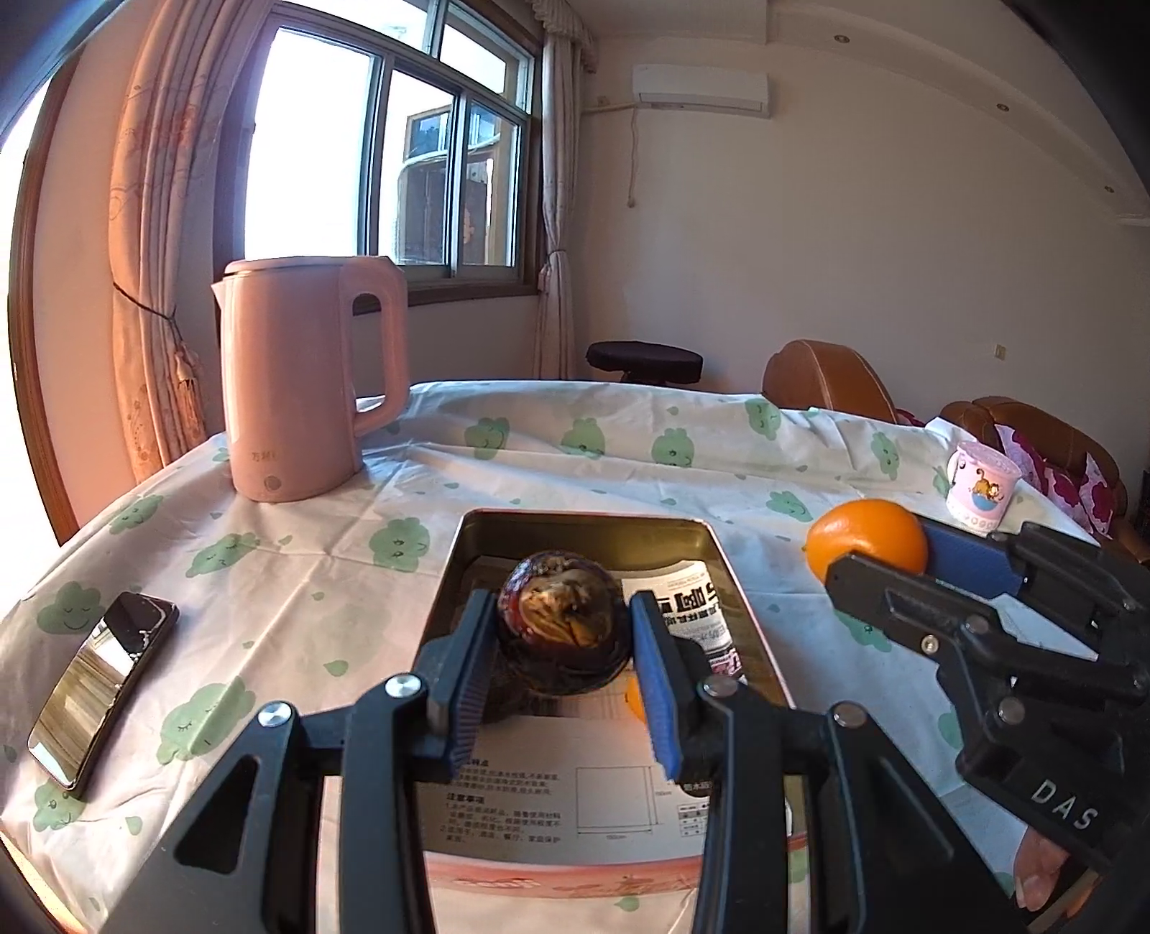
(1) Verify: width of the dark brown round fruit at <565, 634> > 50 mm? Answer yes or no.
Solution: No
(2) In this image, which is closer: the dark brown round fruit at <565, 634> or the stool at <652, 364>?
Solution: The dark brown round fruit is nearer.
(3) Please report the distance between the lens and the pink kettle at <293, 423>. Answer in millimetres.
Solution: The depth is 322 mm.
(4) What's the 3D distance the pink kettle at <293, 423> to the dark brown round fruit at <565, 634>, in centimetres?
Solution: It's about 33.1 cm.
